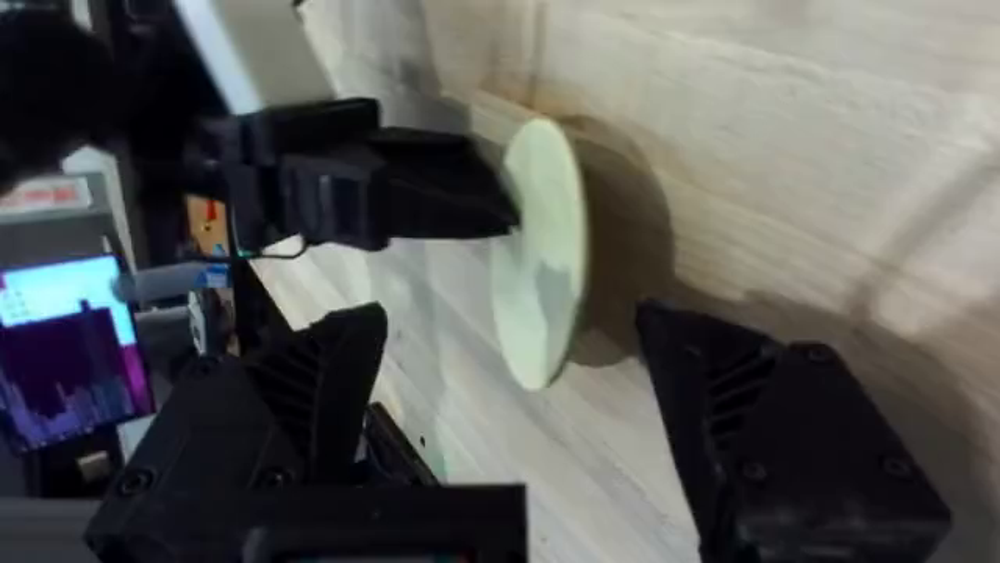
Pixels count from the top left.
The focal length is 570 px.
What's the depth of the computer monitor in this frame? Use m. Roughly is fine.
1.61 m.
